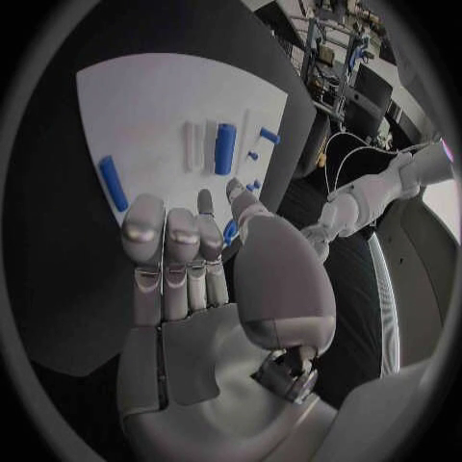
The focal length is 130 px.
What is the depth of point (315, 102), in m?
0.732
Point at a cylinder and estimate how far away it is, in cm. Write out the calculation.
Position in the image: (223, 148)
Edges: (215, 148), (234, 150)
Apparent size = sqrt((234 - 215)^2 + (150 - 148)^2) = 19 px
Physical size: about 2.7 cm
Depth = focal length * physical size / apparent size = 130 * 2.7 / 19 = 18.5 cm
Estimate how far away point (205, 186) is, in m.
0.229
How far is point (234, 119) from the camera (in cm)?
18.6
